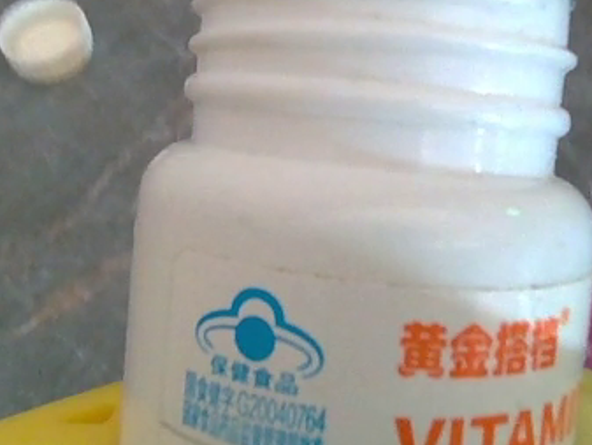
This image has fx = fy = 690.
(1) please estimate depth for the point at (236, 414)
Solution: It's about 2.3in away.
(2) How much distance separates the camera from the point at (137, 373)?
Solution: Around 2.6in.
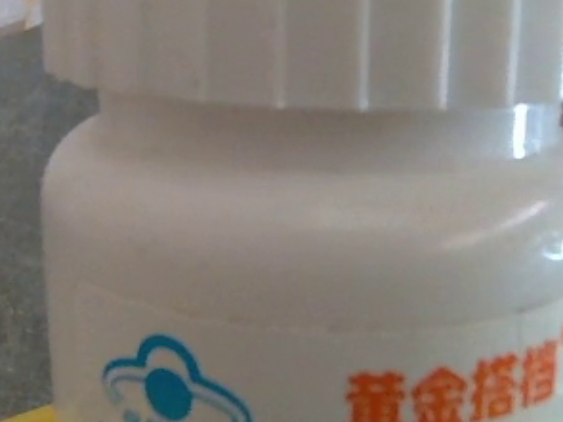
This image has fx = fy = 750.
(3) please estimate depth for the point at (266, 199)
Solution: It's about 2.0in away.
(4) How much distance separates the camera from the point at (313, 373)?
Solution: Around 2.0in.
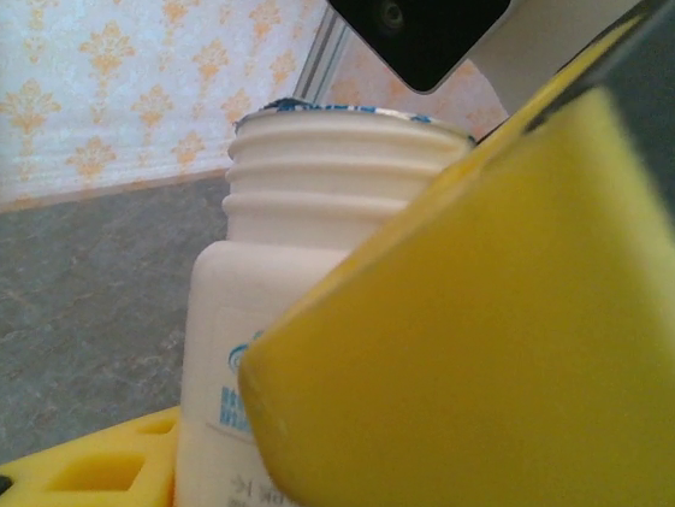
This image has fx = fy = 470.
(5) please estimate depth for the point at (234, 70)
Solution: It's about 24.2in away.
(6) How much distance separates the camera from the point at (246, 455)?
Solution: Around 2.2in.
